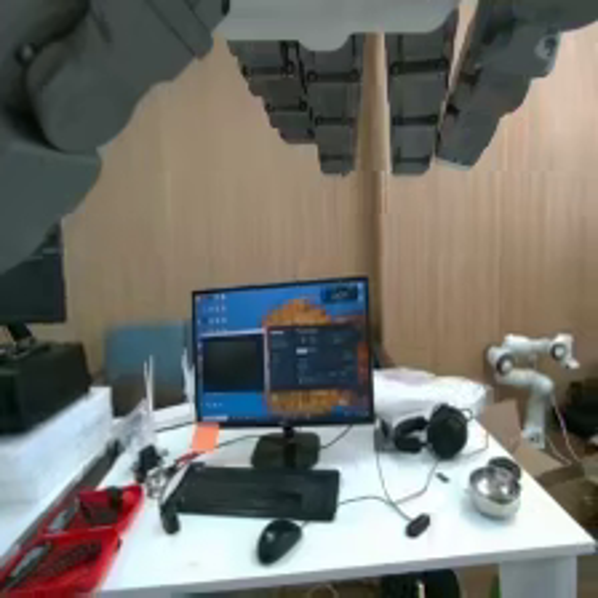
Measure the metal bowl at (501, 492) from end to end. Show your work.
Actual span ≈ 10.1 cm
Edges: (471, 492), (519, 492)
Apparent span = 519 − 471 = 48 px
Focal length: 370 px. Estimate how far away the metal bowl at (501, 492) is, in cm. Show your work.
Distance = focal length × actual span ÷ apparent span = 370 × 10.1 ÷ 48 = 77.9 cm
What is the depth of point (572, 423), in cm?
261.3
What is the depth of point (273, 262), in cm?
275.4
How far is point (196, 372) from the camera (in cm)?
113.7
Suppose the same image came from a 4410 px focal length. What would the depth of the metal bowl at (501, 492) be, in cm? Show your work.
Distance = focal length × actual span ÷ apparent span = 4410 × 10.1 ÷ 48 = 927.9 cm
